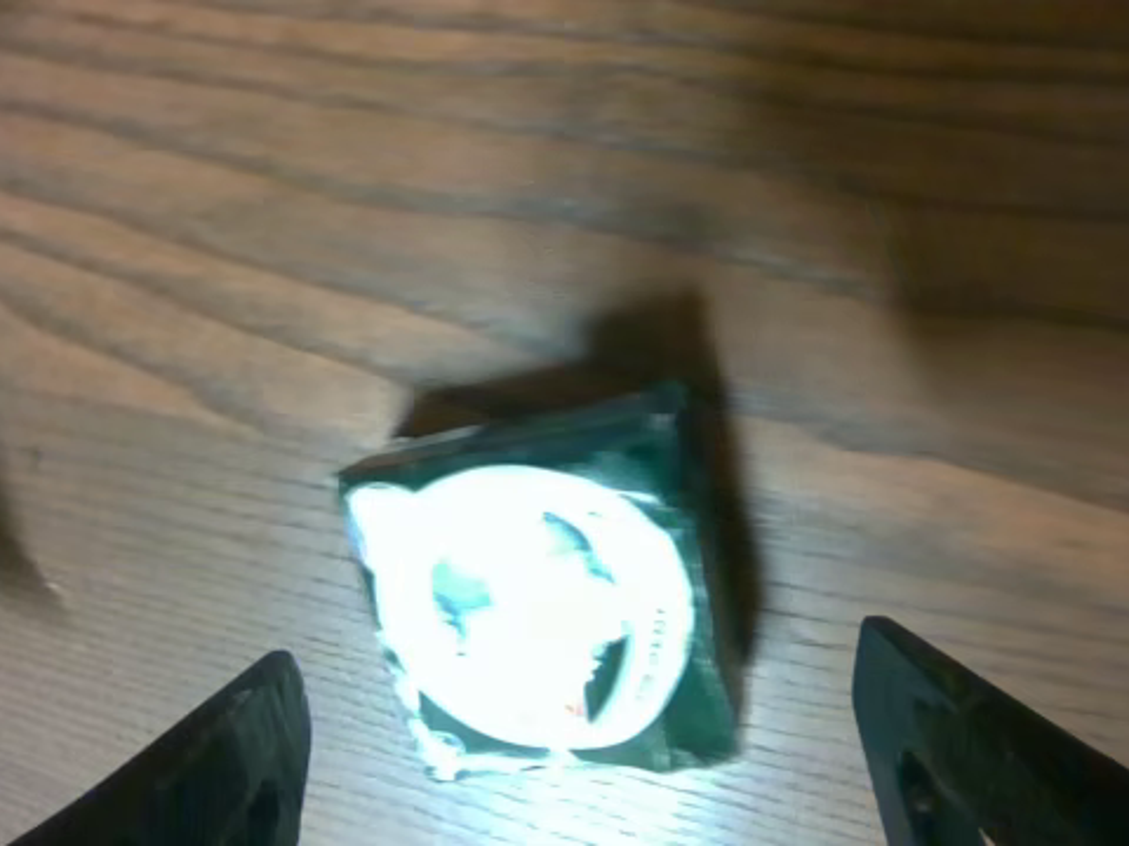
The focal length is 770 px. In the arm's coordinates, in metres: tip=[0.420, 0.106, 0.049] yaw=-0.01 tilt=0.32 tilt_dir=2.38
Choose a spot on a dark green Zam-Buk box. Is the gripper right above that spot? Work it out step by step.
Dark green Zam-Buk box: pixel (530, 525)
Going straight down, the gripper lands at: (606, 587)
Gap right in the picture: about -0.013 m
Gap up in the picture: about 0.011 m
Picture right, in the arm's axes = (cos(yaw), sin(yaw)) = (cos(-0.01), sin(-0.01)) = (1.000, -0.010)
Picture up, in the arm's axes = (-sin(yaw), cos(yaw)) = (0.010, 1.000)
Move = gap right * picture right + gap up * picture up = -0.013 * (1.000, -0.010) + 0.011 * (0.010, 1.000) = (-0.013, 0.011) m
Goal = tip + move = (0.420, 0.106) + (-0.013, 0.011) = (0.407, 0.117) m
Distance to move = sqrt((-0.013)^2 + 0.011^2) = 0.017 m
Lined up (within 0.02 m)? 0.017 < 0.02, so yes
